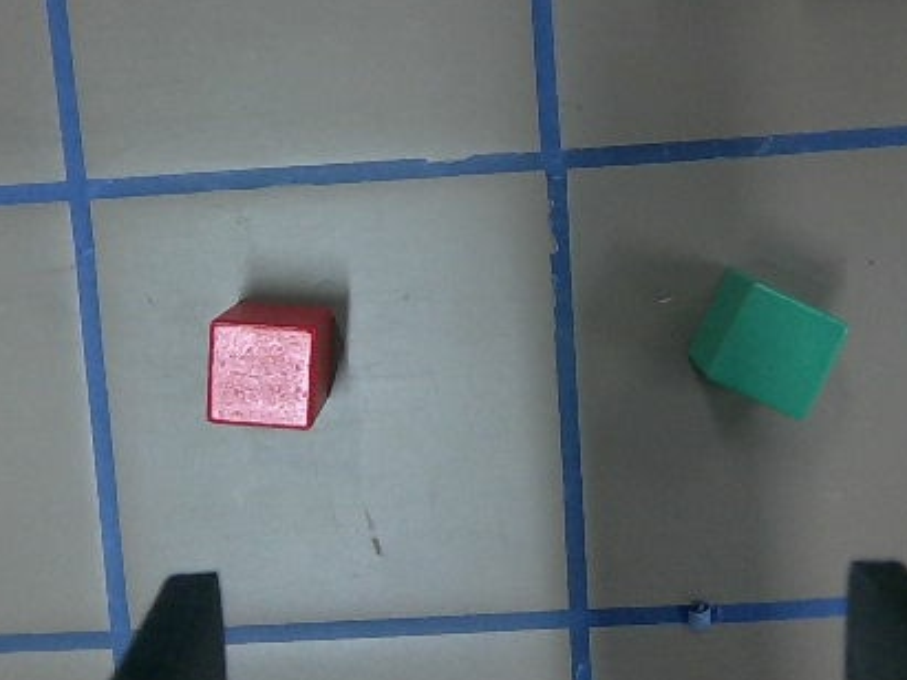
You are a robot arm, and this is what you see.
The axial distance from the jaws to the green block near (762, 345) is 30.8cm.
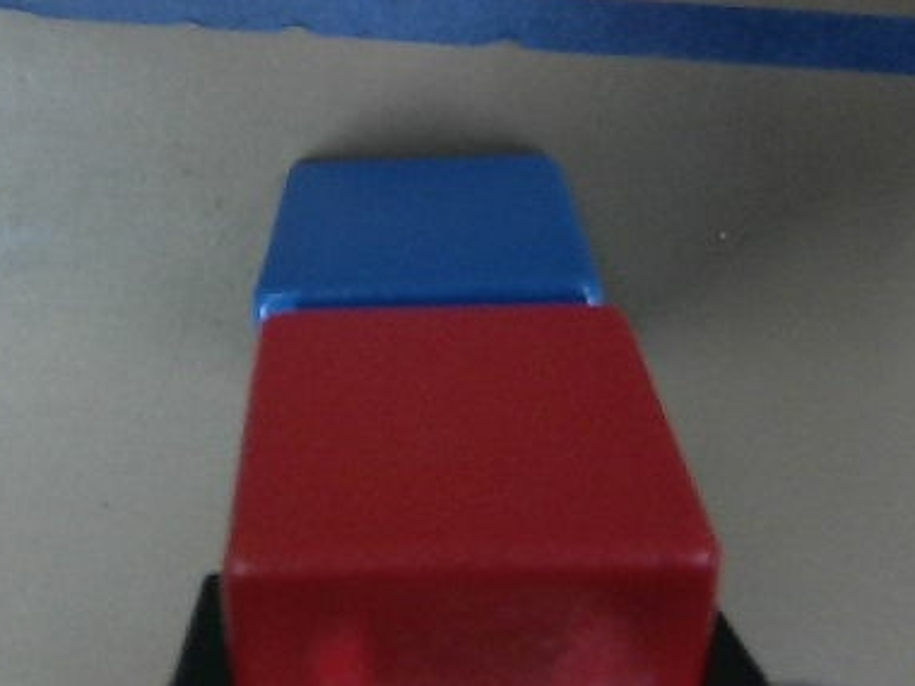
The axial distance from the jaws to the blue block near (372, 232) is 2.0cm.
